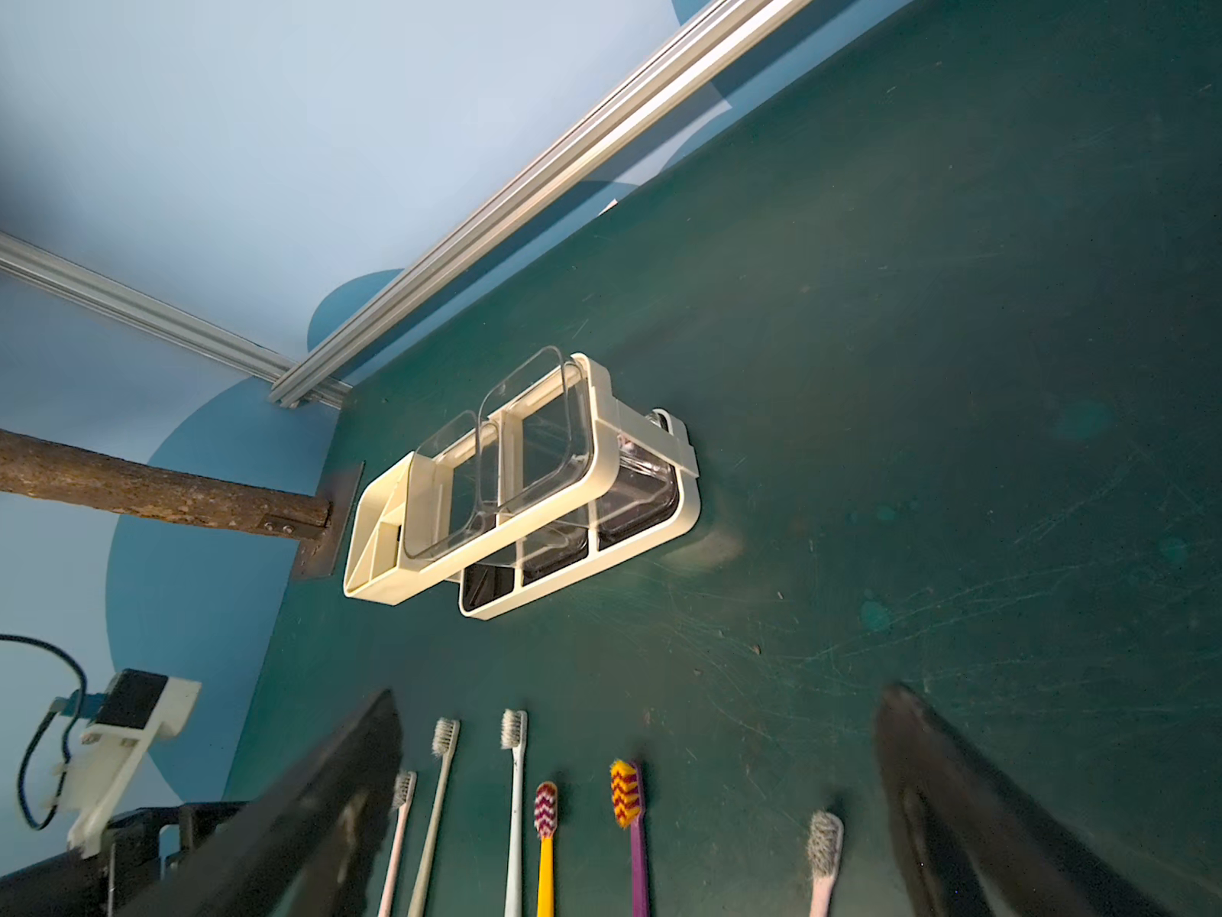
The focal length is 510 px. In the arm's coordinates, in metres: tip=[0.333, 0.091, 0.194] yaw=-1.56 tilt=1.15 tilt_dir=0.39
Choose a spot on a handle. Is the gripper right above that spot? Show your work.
Handle: pixel (428, 851)
Where the gripper would land: (905, 748)
Error right in the image ≈ -0.335 m
Error up in the image ≈ -0.057 m
Image right, in the arm's axes = (cos(yaw), sin(yaw)) = (cos(-1.56), sin(-1.56)) = (0.011, -1.000)
Image up, in the arm's axes = (-sin(yaw), cos(yaw)) = (1.000, 0.011)
Move = error right × image right + error up × image up = -0.335 × (0.011, -1.000) + (-0.057) × (1.000, 0.011) = (-0.061, 0.334) m
Target = tip + move = (0.333, 0.091) + (-0.061, 0.334) = (0.272, 0.425) m
Length of the move = √((-0.061)² + 0.334²) = 0.340 m
Lined up (within 0.02 m)? 0.340 ≥ 0.02, so no
